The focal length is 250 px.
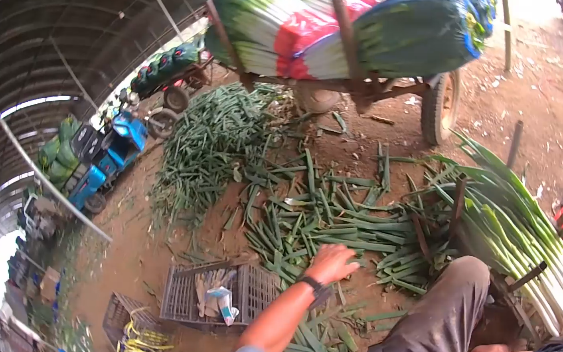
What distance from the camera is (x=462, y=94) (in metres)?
1.195

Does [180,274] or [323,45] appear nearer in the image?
[323,45]

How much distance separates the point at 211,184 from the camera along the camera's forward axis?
5.847 feet

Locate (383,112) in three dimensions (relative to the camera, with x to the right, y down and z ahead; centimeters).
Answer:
(66.5, -41.9, 147.1)

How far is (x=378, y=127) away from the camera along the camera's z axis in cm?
141.8

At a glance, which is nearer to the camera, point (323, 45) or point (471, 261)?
point (471, 261)

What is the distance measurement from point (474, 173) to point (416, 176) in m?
0.318

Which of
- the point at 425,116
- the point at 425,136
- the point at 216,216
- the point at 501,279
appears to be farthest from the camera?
the point at 216,216

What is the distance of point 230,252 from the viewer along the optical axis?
1.323 meters

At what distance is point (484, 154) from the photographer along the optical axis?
75.0 centimetres

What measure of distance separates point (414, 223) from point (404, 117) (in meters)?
0.745

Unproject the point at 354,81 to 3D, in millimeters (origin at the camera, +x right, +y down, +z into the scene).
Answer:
(221, -292, 689)

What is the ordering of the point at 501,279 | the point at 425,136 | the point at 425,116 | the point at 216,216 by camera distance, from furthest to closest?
the point at 216,216 > the point at 425,136 > the point at 425,116 > the point at 501,279

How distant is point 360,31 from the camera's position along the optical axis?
1.874 feet

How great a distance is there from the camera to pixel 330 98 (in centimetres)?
165.7

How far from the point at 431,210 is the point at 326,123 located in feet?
3.154

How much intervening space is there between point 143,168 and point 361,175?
263.2cm

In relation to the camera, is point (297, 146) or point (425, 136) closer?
point (425, 136)

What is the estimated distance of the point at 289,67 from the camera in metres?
0.955

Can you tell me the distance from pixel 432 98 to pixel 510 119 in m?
0.679

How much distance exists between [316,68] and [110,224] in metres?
2.689

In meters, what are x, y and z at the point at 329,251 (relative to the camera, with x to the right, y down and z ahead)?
(0.117, 0.189, 0.580)

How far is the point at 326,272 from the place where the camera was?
0.512 m
